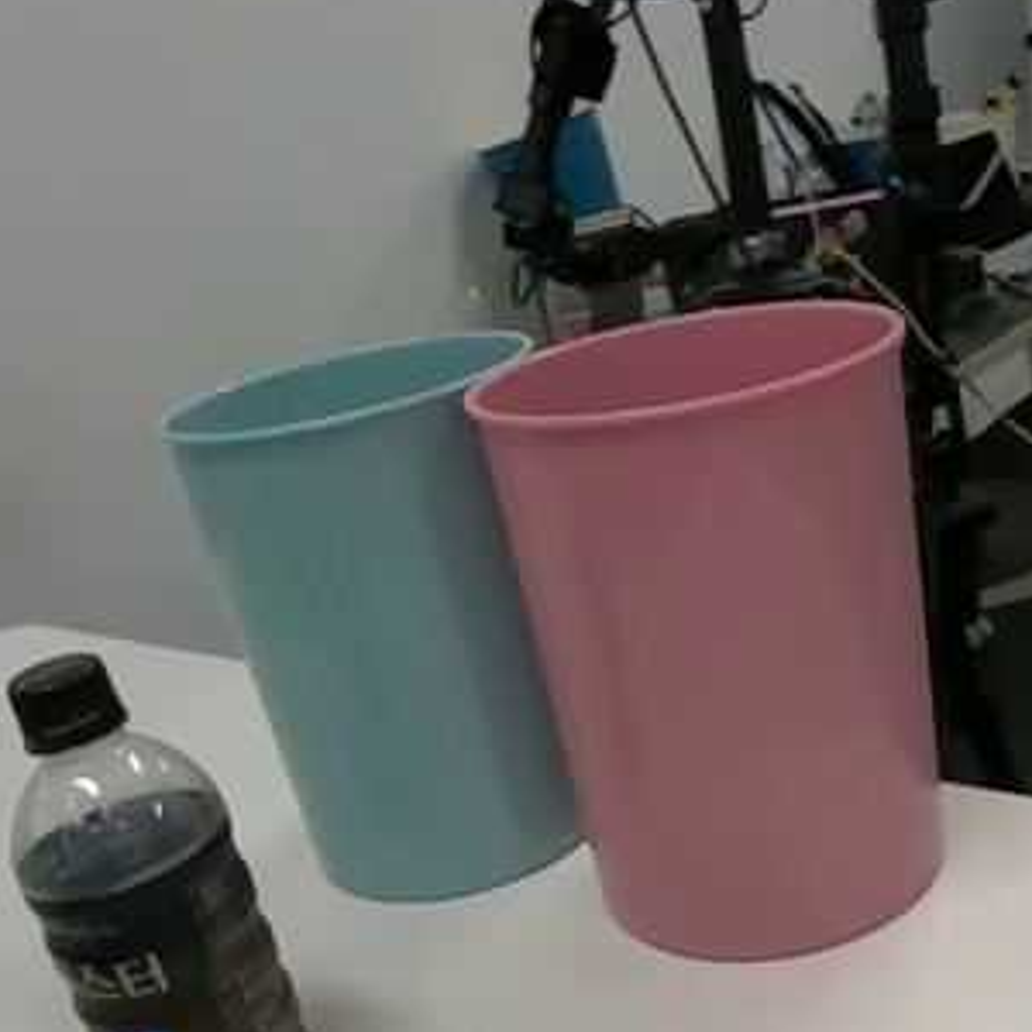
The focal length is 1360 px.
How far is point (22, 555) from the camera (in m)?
1.626
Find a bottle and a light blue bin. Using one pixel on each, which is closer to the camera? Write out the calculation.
Bottle: pixel (156, 920), depth ≈ 42.8 cm
Light blue bin: pixel (376, 610), depth ≈ 54.8 cm
Depths: 42.8 < 54.8
Answer: bottle
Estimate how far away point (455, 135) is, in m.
2.080
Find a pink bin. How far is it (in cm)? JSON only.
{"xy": [734, 617], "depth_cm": 46.3}
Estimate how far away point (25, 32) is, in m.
1.546
